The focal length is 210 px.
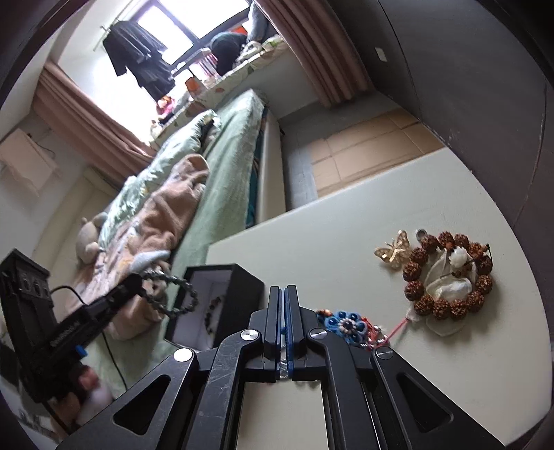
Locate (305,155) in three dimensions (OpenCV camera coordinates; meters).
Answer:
(0.153, -0.495, 1.201)

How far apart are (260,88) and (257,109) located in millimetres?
434

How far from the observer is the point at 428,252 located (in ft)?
0.544

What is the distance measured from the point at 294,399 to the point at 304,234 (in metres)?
0.202

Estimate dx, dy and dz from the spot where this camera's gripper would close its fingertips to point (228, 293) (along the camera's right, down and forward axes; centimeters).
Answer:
(-5.6, 2.2, 8.9)

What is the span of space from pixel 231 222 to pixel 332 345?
0.453 meters

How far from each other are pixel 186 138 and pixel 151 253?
56.8 cm

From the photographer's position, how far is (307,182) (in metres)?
1.055

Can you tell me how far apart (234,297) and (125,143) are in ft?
6.806

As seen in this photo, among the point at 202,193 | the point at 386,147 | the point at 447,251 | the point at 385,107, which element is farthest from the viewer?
the point at 385,107

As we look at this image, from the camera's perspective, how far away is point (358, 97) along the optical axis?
4.179ft

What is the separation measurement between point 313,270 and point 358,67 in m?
1.549

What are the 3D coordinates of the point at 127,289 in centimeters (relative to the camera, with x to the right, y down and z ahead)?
(-13.8, 4.6, 15.4)

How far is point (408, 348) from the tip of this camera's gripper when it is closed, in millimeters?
127

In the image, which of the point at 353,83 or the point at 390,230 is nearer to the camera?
the point at 390,230

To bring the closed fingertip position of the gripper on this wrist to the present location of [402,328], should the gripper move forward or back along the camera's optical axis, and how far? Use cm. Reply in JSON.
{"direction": "forward", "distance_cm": 2.8}

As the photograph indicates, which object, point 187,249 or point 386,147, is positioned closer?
point 187,249

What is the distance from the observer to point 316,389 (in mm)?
166

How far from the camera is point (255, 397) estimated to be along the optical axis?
0.621ft

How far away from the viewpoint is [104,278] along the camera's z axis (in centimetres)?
54.9

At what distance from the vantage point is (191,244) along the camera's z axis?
0.437m

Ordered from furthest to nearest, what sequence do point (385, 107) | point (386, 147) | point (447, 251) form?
point (385, 107) > point (386, 147) > point (447, 251)

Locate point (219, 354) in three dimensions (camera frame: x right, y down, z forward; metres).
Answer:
(-0.022, 0.042, 0.068)

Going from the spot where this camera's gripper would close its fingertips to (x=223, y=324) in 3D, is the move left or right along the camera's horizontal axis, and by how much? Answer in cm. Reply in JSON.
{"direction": "left", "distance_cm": 6.0}

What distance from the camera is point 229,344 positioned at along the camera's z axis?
73 mm

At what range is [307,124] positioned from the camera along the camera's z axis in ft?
4.621

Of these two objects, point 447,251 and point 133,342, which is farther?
point 133,342
